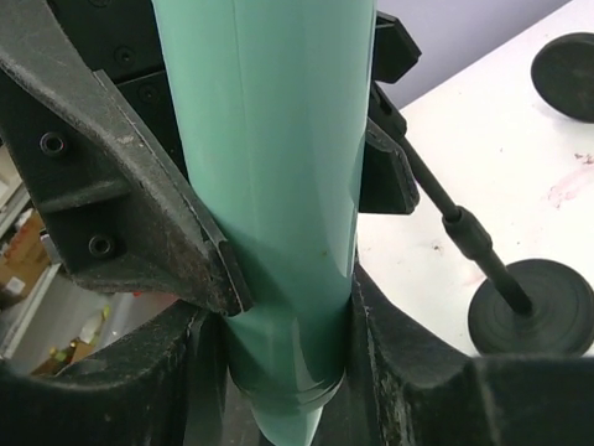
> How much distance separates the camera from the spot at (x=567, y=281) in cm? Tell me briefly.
Estimated at 41.0 cm.
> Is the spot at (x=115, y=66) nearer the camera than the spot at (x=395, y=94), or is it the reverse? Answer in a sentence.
The spot at (x=115, y=66) is closest.
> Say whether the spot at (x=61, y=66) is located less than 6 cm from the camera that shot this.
No.
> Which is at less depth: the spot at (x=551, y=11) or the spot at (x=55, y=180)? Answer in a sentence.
The closer one is the spot at (x=55, y=180).
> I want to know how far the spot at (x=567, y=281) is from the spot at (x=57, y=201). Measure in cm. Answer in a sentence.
The distance is about 41.2 cm.
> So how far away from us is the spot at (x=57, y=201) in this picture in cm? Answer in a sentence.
Its depth is about 12.8 cm.
